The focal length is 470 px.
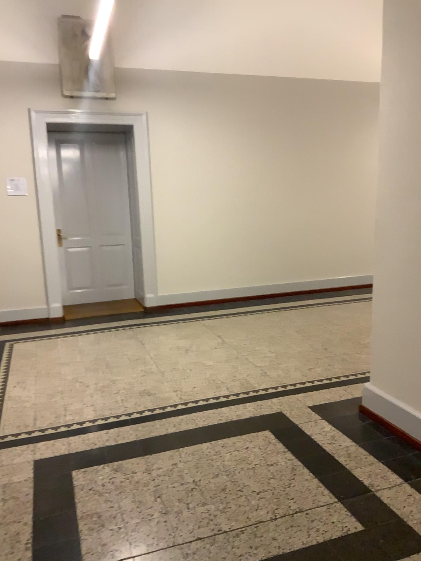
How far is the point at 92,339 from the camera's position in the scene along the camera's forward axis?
16.0ft

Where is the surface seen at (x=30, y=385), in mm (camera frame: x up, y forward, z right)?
(-896, 3764, -1439)

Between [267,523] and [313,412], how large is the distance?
118cm

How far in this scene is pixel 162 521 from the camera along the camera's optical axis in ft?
7.02

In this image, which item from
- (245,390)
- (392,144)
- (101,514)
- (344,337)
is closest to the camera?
(101,514)

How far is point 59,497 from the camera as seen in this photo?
233cm

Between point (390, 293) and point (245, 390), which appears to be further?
point (245, 390)

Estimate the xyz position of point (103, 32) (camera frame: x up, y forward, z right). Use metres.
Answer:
(2.04, 3.95, -0.90)

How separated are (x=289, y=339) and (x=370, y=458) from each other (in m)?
2.16

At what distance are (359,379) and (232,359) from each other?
1108 mm

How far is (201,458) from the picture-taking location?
8.72 ft

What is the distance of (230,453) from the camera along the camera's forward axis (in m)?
2.70

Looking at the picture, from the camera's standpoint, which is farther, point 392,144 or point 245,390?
point 245,390

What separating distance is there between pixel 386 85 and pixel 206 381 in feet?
8.07

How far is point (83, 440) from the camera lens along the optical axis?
2.89 metres

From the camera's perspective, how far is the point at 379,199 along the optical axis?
2.90 m

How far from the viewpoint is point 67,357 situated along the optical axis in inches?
173

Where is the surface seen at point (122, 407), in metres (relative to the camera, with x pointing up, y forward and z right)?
(-0.95, 3.33, -0.62)

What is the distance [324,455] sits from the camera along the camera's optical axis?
2656mm

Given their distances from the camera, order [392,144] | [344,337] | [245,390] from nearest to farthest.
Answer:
1. [392,144]
2. [245,390]
3. [344,337]

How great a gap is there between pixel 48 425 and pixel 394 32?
3242mm

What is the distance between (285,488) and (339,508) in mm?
280
